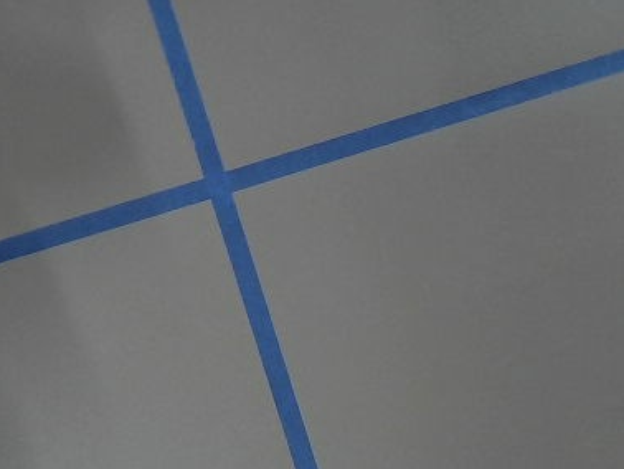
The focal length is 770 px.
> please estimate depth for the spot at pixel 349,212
Approx. 14.0 inches.
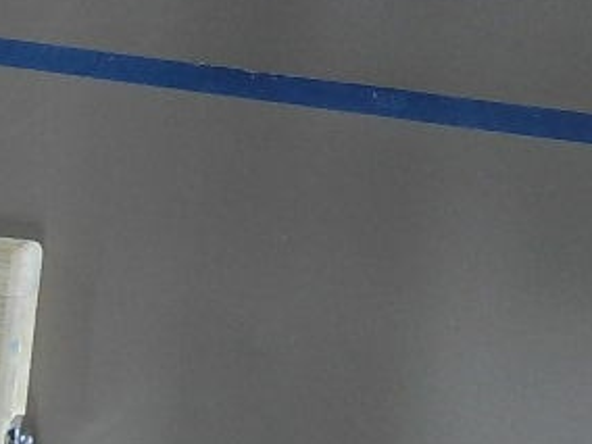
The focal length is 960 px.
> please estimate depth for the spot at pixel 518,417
Approx. 13.0 inches.
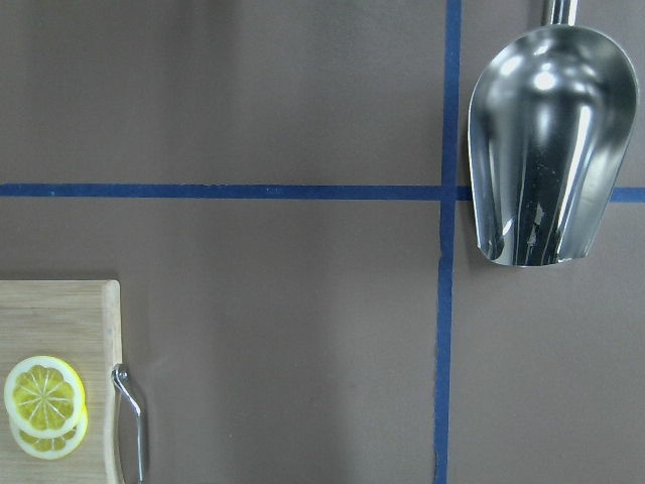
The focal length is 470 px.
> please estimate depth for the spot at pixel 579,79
Approx. 10.9 inches.
